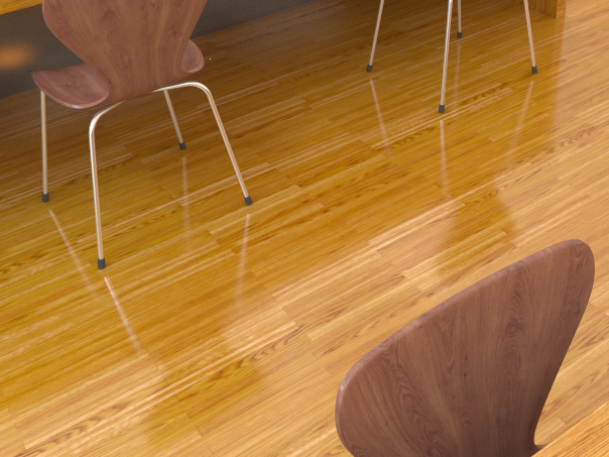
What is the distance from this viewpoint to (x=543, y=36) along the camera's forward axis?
3077mm

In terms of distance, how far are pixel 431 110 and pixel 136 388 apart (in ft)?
4.27

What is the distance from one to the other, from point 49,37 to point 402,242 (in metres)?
1.44

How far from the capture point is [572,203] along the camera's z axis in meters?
2.27

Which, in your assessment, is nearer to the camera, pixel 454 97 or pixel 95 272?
pixel 95 272

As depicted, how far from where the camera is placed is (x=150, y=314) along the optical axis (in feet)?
6.71

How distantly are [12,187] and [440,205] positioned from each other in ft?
3.81

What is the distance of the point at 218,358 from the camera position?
1.92 meters

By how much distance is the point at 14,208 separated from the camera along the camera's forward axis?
2.42m

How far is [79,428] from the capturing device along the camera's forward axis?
1.79m

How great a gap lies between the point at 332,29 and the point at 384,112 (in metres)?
0.64

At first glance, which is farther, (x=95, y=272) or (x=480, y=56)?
(x=480, y=56)

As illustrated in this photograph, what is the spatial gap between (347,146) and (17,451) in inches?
48.3

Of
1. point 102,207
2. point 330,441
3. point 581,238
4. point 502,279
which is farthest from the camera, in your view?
point 102,207

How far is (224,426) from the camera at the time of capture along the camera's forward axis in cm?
177

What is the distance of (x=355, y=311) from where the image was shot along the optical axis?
2.00 m

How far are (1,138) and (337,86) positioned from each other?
1.03m

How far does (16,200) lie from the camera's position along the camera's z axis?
8.03 feet

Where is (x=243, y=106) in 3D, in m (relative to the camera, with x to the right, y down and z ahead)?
(-0.19, -0.38, 2.79)

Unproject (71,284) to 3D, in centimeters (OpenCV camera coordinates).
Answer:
(-54, 13, 215)

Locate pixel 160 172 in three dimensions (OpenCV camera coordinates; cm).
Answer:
(-40, -16, 252)

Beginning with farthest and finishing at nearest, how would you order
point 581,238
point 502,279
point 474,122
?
point 474,122 > point 581,238 > point 502,279

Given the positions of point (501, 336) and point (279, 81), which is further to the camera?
point (279, 81)
